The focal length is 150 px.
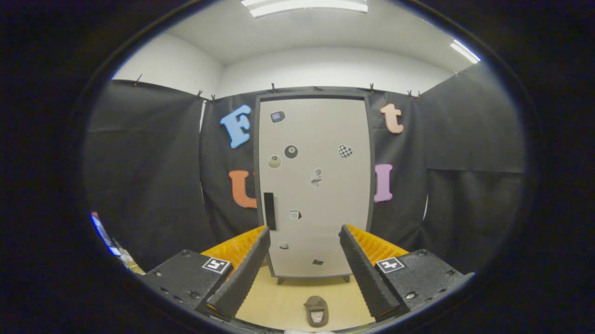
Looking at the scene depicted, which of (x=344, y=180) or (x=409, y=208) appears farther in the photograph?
(x=409, y=208)

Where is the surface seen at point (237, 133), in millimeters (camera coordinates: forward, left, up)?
(1048, 492, 346)

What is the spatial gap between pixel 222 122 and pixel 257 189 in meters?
0.934

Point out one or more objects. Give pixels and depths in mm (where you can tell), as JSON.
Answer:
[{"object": "open floor", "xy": [283, 304]}, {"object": "black cloth wall", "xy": [148, 176]}, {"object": "shoe", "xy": [316, 310]}, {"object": "cabinet", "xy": [315, 185], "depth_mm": 481}, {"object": "dark upright handle", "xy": [269, 211], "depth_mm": 493}]

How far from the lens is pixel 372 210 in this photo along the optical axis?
0.469m

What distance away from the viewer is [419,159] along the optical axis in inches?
37.58

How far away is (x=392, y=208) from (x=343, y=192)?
0.820 meters

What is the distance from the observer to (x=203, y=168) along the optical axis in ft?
3.373

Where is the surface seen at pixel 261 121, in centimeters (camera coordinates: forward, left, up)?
(48.3, 13.8, 20.4)

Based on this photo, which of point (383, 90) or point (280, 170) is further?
point (383, 90)

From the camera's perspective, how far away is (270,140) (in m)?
0.484

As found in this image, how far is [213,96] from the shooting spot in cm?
108.2

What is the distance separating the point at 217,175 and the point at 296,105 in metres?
0.881

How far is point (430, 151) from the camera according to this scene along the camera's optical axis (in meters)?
0.863

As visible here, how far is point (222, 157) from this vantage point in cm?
104.9

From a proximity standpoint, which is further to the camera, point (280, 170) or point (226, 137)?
point (226, 137)

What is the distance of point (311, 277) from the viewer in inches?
19.88

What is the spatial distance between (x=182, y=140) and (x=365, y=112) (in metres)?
1.203
